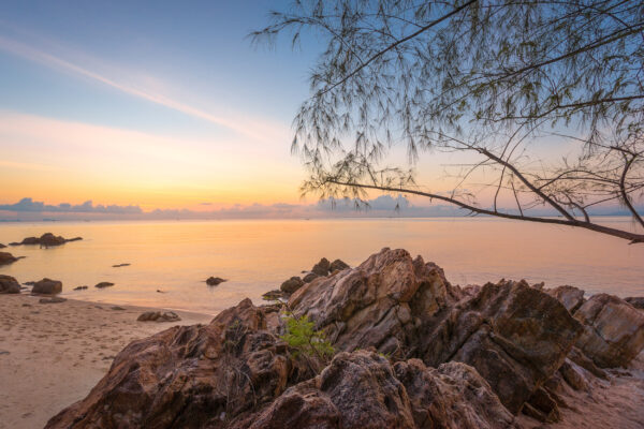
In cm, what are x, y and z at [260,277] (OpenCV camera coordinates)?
(-572, 582, 3083)

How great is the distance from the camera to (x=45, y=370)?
835 centimetres

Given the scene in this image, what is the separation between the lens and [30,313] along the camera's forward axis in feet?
48.2

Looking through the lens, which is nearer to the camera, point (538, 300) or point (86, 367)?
point (538, 300)

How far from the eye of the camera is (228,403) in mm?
3424

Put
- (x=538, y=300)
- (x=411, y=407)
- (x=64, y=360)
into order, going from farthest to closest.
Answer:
(x=64, y=360)
(x=538, y=300)
(x=411, y=407)

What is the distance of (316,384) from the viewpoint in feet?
9.84

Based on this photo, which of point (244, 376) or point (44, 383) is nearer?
point (244, 376)

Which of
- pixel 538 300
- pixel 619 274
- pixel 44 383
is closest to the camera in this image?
pixel 538 300

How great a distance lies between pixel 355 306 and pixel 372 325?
524mm

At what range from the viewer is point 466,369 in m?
4.06

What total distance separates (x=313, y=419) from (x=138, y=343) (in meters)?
3.57

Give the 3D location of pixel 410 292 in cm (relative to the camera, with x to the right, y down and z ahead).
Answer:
(173, 152, 649)

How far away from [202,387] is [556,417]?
5.27m

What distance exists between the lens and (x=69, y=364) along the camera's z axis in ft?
29.5

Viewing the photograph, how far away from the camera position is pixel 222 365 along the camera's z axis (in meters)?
4.00

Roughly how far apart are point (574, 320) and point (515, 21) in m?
4.77

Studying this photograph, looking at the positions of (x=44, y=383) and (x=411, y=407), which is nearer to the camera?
(x=411, y=407)

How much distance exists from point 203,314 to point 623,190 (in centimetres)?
1787

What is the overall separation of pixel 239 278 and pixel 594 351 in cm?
2668

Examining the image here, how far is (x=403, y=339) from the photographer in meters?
6.00

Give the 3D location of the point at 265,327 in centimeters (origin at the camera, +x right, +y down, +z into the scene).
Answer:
(-100, 200, 588)

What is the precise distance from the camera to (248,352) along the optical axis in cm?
412
